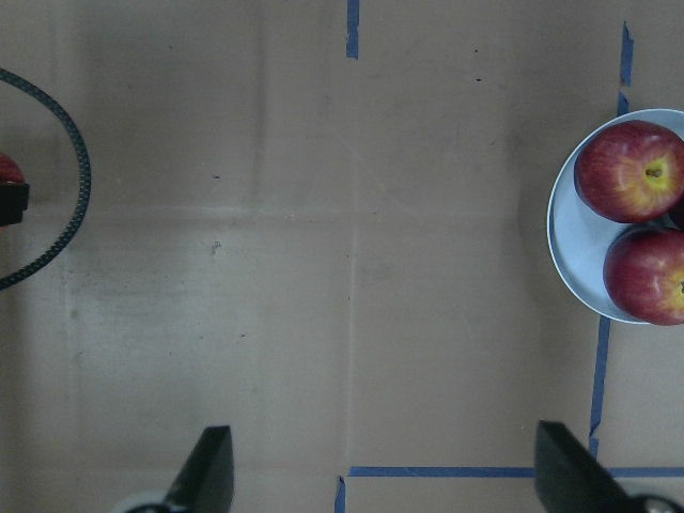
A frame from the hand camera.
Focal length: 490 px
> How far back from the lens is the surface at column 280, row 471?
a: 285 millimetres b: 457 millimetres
b
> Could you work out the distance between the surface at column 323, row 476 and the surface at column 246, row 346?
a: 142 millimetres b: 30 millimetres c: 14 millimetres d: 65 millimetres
a
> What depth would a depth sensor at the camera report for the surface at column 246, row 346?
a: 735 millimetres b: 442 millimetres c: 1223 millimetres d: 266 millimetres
b
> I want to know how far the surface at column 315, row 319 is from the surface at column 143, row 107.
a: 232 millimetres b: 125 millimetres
a
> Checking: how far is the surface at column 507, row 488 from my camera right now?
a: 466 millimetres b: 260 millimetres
a
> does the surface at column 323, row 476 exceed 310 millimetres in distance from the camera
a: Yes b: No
a
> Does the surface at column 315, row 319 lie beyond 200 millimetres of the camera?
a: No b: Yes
b
